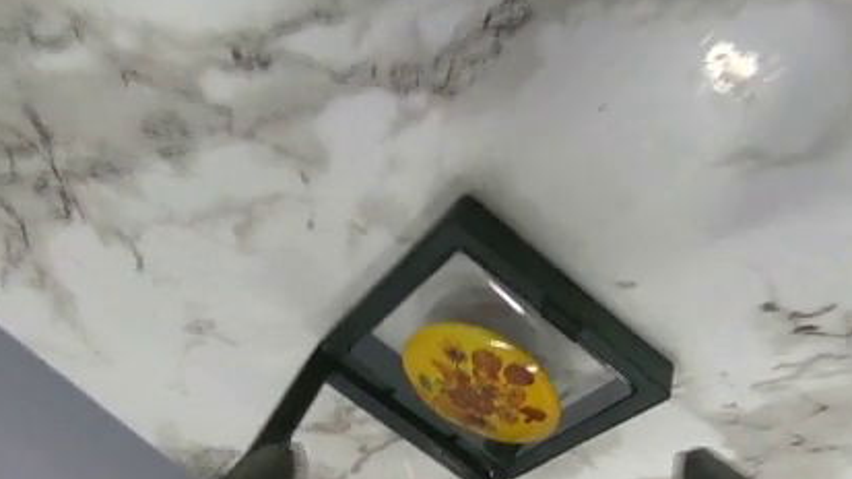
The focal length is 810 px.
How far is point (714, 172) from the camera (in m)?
0.16
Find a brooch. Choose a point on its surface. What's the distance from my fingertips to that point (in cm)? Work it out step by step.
Where the fingertips would meet: pixel (486, 463), depth ≈ 14.9 cm
Brooch: pixel (479, 382), depth ≈ 20.8 cm
Ahead = object depth - fingertip depth = 20.8 - 14.9 = 5.9 cm
Right of the fingertips ≈ -0.4 cm
Down from the fingertips ≈ -1.3 cm
Distance = √(ahead² + right² + down²) = √(5.9² + (-0.4)² + (-1.3)²) = 6.1 cm
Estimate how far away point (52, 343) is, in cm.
28.4
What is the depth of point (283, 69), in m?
0.17
